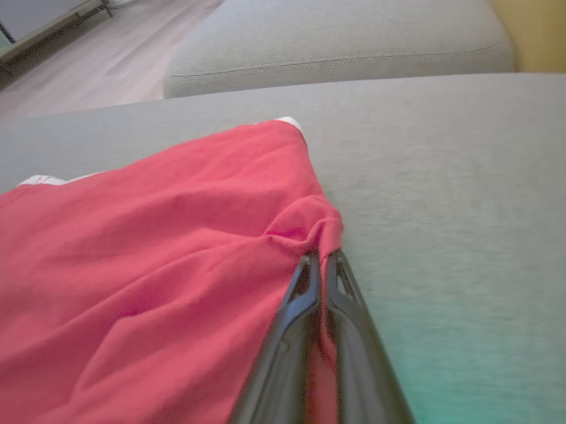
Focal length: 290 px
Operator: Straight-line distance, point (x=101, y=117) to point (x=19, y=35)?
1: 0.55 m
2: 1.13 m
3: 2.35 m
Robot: 3
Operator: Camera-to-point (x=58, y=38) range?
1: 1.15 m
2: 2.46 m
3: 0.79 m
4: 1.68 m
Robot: 2
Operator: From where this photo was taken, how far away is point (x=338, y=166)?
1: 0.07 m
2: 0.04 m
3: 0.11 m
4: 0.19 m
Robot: 4
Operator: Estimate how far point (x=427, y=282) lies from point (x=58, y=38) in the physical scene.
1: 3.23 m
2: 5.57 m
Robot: 1
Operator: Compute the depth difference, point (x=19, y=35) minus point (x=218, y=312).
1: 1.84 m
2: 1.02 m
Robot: 1
